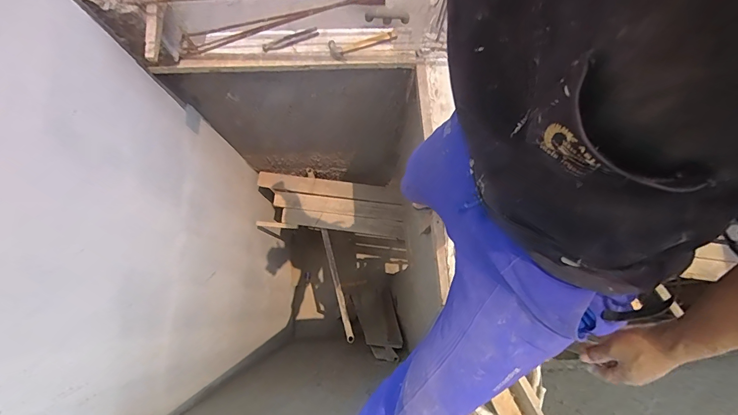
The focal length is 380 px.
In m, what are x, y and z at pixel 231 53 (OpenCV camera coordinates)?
(-0.525, -0.589, 1.449)

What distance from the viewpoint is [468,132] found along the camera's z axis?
1.427ft

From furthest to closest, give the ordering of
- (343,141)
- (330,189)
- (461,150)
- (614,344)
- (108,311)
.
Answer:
1. (330,189)
2. (343,141)
3. (108,311)
4. (461,150)
5. (614,344)

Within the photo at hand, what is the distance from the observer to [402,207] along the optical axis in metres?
2.529

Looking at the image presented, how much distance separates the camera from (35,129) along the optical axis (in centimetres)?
97.1

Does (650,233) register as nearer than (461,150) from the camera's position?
Yes

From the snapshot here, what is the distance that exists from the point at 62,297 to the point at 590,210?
50.16 inches

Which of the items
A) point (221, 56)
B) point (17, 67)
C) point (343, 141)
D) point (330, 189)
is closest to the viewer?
point (17, 67)

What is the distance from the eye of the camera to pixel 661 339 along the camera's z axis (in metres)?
0.453

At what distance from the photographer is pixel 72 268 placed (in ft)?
3.549

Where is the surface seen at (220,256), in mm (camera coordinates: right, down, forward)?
(-819, 272, 2089)

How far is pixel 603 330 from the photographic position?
0.454 metres

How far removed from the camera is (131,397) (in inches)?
51.54

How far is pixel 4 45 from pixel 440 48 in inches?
49.54

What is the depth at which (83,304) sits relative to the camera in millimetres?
1105

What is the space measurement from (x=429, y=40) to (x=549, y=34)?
129.3 centimetres

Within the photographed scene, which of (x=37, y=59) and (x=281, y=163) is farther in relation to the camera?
(x=281, y=163)

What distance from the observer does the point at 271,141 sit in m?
2.167

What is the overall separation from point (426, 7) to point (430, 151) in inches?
32.50

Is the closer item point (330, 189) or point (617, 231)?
point (617, 231)

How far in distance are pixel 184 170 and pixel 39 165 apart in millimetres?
699

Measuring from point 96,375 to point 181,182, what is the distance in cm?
79.7

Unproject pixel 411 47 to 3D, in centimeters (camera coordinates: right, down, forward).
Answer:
(16.0, -60.4, 142.9)
